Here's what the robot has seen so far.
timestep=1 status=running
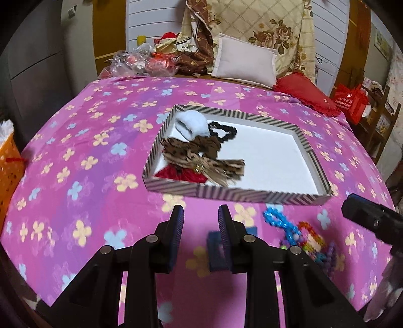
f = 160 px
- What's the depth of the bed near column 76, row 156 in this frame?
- It's about 266 millimeters away.
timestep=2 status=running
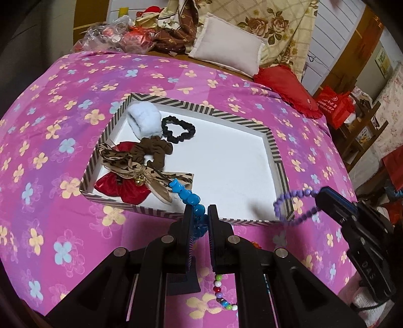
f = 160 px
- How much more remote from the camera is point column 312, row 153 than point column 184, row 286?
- About 291 millimeters.
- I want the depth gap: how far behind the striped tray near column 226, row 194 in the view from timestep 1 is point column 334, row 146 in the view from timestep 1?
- 170 millimeters farther.
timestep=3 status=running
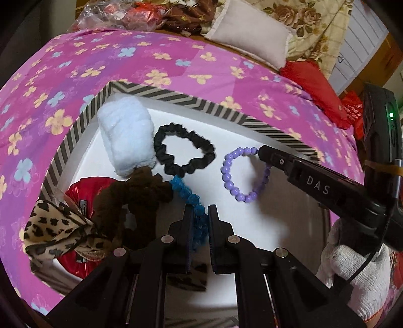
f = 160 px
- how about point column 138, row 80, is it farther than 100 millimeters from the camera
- yep
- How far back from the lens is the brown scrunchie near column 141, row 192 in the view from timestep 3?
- Looks like 108 millimeters.
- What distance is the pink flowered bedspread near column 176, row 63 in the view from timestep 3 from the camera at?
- 267 millimeters, roughly.
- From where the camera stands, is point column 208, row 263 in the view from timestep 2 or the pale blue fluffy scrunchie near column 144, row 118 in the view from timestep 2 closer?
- The nearer one is point column 208, row 263 in the view from timestep 2.
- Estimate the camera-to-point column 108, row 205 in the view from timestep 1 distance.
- Depth: 207 millimeters.
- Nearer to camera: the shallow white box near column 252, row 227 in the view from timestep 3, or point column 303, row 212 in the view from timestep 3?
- The nearer one is the shallow white box near column 252, row 227 in the view from timestep 3.
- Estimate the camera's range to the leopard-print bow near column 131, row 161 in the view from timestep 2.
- It's about 190 millimeters away.
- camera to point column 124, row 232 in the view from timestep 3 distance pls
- 99 millimeters.
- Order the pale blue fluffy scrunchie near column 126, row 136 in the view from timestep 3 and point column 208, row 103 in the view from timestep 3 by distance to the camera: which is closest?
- The pale blue fluffy scrunchie near column 126, row 136 in the view from timestep 3 is closest.
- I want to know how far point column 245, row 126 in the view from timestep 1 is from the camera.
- Its depth is about 369 millimeters.
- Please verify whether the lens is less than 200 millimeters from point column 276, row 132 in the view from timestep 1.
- nope
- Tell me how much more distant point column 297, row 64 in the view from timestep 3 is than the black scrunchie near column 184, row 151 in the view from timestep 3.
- 343 millimeters.
